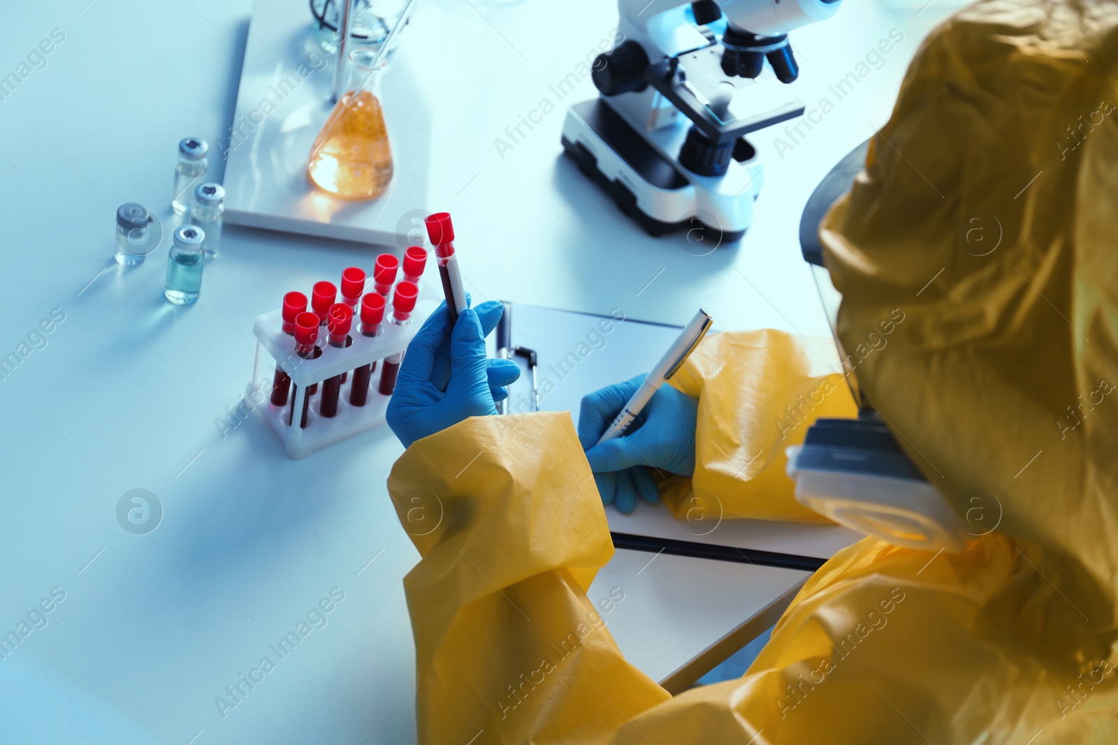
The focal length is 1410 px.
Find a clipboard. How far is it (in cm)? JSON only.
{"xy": [618, 361], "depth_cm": 115.9}
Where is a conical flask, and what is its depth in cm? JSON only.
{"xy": [355, 136], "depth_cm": 120.0}
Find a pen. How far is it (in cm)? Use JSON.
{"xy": [659, 374], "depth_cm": 103.6}
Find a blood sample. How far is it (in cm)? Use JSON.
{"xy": [288, 329], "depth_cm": 102.8}
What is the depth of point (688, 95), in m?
1.268
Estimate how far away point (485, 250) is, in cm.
124.8
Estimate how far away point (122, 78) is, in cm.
128.4
